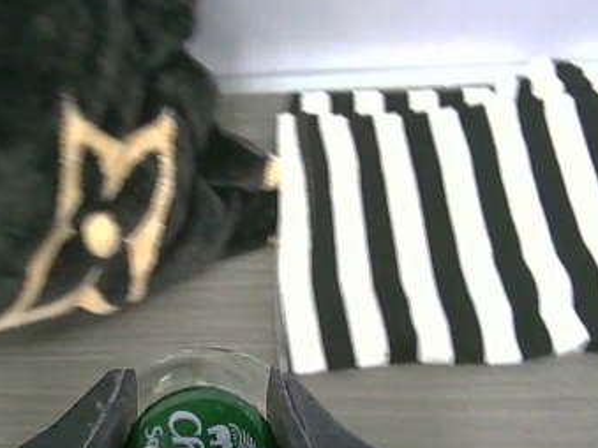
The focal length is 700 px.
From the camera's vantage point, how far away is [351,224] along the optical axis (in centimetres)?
46.0

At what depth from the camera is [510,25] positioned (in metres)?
0.509

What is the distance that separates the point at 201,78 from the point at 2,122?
0.503ft

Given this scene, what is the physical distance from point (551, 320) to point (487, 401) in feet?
0.197

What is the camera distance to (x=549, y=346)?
413 mm

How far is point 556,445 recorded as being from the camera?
1.313 feet

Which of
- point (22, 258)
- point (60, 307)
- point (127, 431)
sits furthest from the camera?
point (60, 307)

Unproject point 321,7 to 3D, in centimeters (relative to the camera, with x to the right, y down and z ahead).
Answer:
(1.4, -14.4, 49.1)

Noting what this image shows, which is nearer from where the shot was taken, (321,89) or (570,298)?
(570,298)

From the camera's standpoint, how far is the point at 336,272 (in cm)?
44.5

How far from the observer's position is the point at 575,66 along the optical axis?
522 millimetres

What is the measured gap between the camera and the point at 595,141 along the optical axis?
1.598 feet

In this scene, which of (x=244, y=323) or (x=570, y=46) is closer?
(x=244, y=323)

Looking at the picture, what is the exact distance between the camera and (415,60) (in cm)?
53.1

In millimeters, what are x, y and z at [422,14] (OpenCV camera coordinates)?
(81, -139, 499)

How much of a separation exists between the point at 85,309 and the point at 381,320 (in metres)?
0.178

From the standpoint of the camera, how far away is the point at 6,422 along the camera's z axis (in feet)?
1.350

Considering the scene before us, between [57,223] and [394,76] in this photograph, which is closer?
[57,223]

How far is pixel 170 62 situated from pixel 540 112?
25.6cm

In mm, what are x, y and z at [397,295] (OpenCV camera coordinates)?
(60, 45, 434)

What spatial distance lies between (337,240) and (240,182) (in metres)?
0.073

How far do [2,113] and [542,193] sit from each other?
335mm

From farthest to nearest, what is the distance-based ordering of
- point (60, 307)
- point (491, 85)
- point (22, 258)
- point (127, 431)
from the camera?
point (491, 85) > point (60, 307) > point (22, 258) > point (127, 431)
